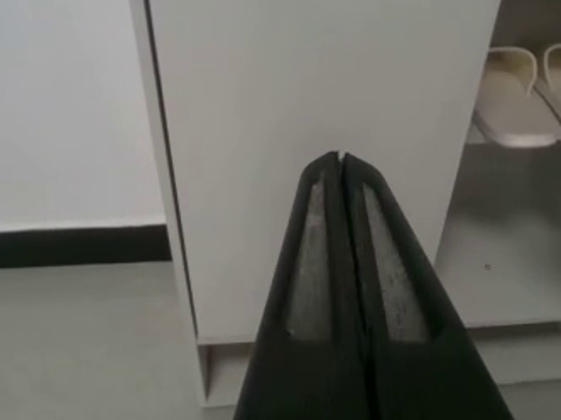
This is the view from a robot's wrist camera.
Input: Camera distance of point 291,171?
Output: ~0.471 metres
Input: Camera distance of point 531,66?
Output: ~0.605 metres
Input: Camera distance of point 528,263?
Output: ~0.732 metres
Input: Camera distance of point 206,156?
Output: ~0.450 metres
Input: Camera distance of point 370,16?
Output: ~0.389 metres
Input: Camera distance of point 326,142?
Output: ~0.457 metres
